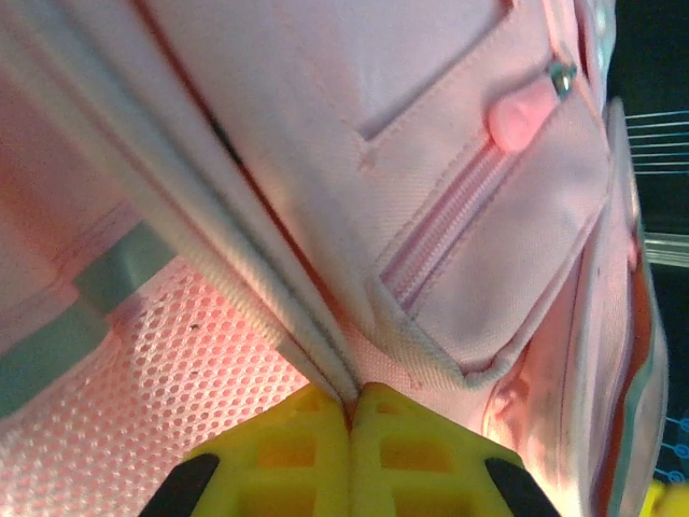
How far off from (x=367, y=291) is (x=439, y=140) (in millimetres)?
46

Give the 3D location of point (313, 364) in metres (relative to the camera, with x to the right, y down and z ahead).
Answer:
(-0.006, 0.021, 0.083)

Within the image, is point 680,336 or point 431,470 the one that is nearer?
point 431,470

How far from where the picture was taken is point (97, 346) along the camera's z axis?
0.08 meters

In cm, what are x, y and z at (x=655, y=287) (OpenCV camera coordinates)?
(52.5, 4.9, 70.0)

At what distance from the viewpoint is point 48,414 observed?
81 mm

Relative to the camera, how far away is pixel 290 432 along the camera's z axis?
71 millimetres

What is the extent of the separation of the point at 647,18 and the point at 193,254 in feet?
1.82

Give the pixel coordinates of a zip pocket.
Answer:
(484,259)

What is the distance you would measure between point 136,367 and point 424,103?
0.09 meters

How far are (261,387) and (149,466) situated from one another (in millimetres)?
30

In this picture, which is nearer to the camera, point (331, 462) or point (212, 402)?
point (331, 462)

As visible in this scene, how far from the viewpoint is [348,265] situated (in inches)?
3.63

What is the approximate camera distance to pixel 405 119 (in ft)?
0.34

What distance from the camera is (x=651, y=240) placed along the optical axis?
707 millimetres

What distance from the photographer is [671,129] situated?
0.53 metres

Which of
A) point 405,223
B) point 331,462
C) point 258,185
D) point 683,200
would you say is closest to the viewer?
point 331,462

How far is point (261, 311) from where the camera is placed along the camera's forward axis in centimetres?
7.9
